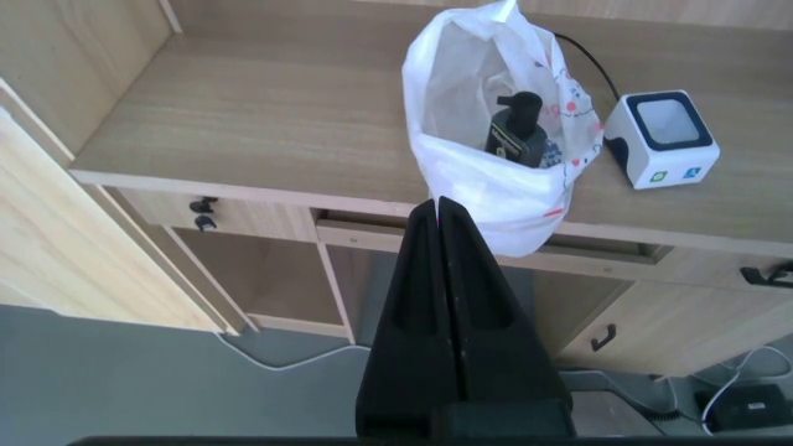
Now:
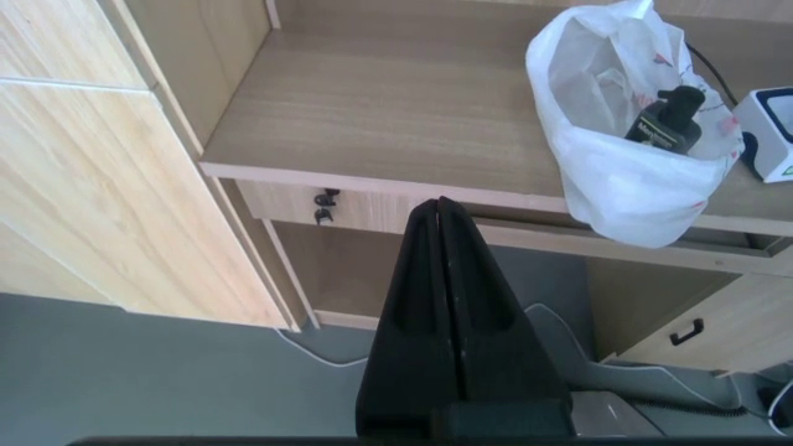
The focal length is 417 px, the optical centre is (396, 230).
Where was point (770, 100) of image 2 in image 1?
[640, 105]
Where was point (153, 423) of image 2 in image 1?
[83, 427]
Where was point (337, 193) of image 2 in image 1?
[215, 201]
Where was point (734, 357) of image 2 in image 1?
[659, 362]
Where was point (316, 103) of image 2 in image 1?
[200, 109]
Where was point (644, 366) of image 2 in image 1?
[583, 370]
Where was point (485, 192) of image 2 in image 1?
[349, 199]
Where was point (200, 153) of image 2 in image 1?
[71, 160]
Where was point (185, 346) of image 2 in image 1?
[123, 349]
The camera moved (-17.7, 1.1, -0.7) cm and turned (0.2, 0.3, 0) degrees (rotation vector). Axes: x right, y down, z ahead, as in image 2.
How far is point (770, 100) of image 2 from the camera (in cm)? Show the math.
Same point in image 1: (640, 105)
Lens distortion: small
With the camera's turn undone = (640, 105) rotated by (-0.2, -0.3, 0) degrees = (637, 107)
Shift in x = 637 − 770 = -133 px
Pixels from centre = 637 − 396 = 241 px
Depth = (focal length × move right − pixels from centre × move ahead) / shift = (417 × (-17.7) − 241 × (-0.7)) / (-133) = (-7380.9 − (-168.7)) / (-133) = -7212.2 / (-133) = 54.2 cm
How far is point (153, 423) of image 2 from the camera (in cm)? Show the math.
Same point in image 1: (83, 427)
Lens distortion: small
With the camera's turn undone = (83, 427) rotated by (-0.2, -0.3, 0) degrees = (79, 430)
Shift in x = 79 − 153 = -74 px
Pixels from centre = 79 − 396 = -317 px
Depth = (focal length × move right − pixels from centre × move ahead) / shift = (417 × (-17.7) − (-317) × (-0.7)) / (-74) = (-7380.9 − 221.9) / (-74) = -7602.8 / (-74) = 102.7 cm
